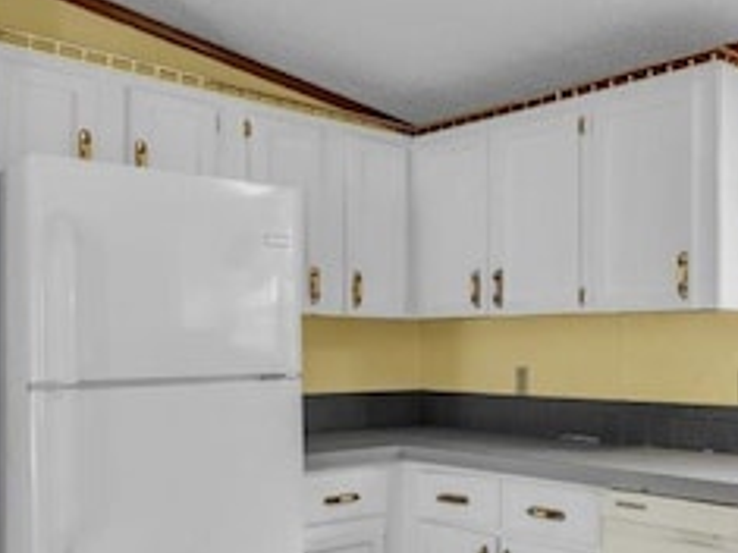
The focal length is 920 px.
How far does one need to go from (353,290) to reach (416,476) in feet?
2.60

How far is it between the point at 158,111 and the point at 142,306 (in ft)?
3.09

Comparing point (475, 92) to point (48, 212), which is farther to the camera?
point (475, 92)

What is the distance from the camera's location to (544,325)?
372 centimetres

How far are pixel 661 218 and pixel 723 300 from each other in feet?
1.11

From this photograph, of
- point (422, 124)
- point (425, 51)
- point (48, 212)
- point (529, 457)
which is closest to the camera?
point (48, 212)

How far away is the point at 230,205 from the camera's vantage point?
8.93ft

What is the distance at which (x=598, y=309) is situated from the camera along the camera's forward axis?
3151 millimetres

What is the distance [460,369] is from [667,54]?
5.38 ft

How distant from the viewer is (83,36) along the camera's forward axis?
3466 mm

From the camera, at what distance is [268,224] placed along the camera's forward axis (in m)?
2.80

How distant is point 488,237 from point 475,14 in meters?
0.84

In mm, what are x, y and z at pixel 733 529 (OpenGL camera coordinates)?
(958, -664, -2278)

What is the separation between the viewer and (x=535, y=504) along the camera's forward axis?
2899 millimetres

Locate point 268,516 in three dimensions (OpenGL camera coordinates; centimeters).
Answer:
(-29, -72, -275)

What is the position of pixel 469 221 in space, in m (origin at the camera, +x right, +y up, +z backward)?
(0.41, 0.21, -3.65)

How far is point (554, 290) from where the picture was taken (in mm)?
3295

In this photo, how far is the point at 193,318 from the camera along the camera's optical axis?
8.64 feet

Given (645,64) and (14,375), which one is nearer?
(14,375)

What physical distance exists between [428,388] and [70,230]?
2164 millimetres

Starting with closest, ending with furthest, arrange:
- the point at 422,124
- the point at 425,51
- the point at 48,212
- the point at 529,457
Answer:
the point at 48,212 → the point at 529,457 → the point at 425,51 → the point at 422,124

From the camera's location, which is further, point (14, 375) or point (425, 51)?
point (425, 51)

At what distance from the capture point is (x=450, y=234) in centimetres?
373
